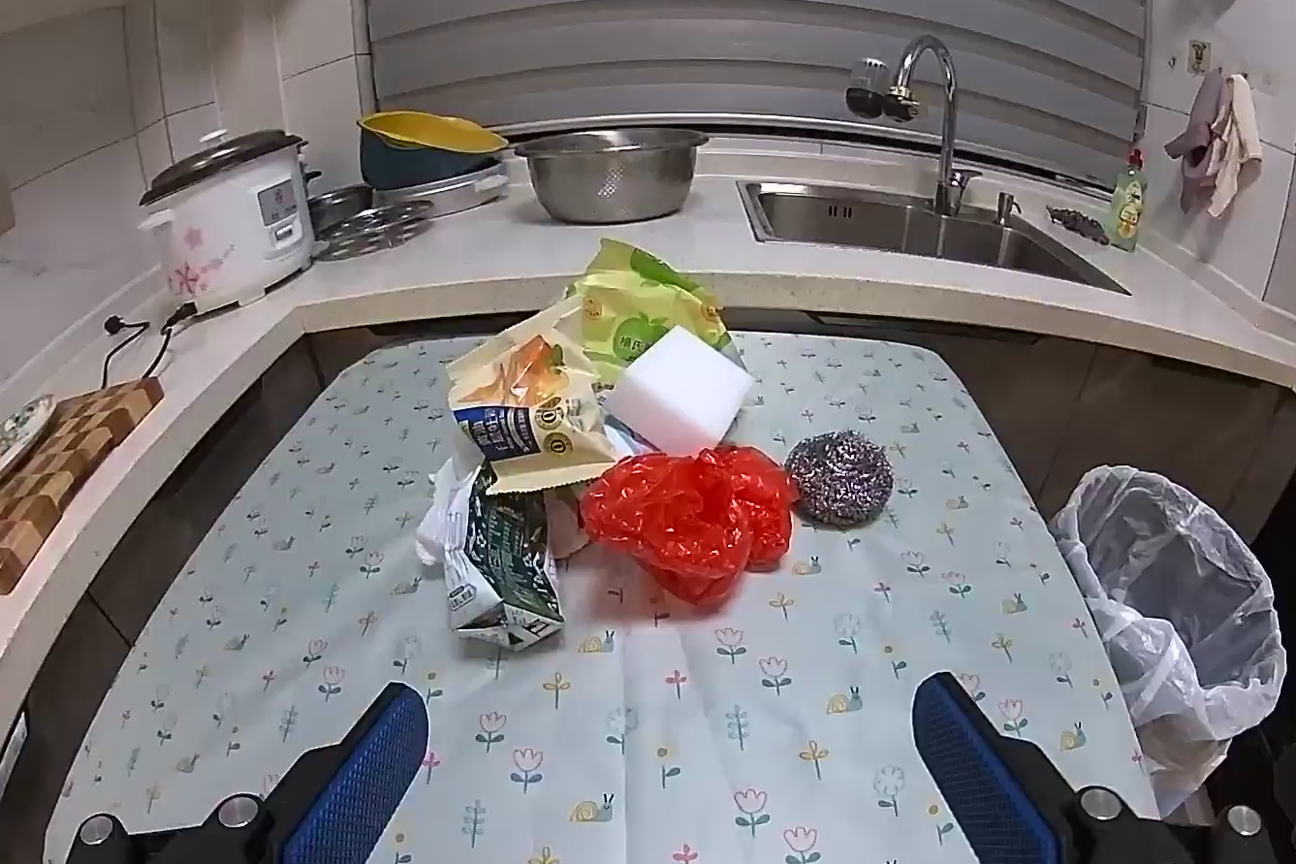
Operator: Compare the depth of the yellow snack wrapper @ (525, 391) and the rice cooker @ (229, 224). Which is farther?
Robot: The rice cooker.
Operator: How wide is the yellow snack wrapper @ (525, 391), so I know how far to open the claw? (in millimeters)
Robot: Around 83 millimeters.
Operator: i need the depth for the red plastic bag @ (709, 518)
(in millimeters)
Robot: Around 305 millimeters.
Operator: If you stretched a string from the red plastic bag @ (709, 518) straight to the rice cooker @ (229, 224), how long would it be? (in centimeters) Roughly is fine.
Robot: Around 73 centimeters.
